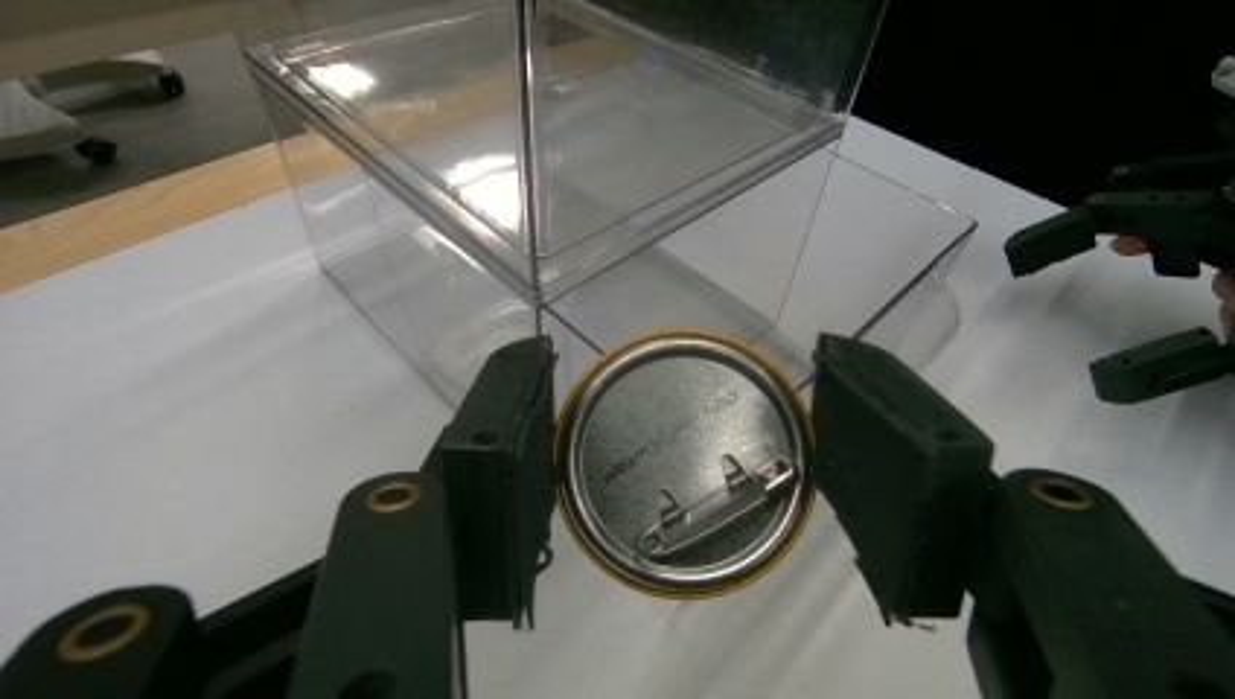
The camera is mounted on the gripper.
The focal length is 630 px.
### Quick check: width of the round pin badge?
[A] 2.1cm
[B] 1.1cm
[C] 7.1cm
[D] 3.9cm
D

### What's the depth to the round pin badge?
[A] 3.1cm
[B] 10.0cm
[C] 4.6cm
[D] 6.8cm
B

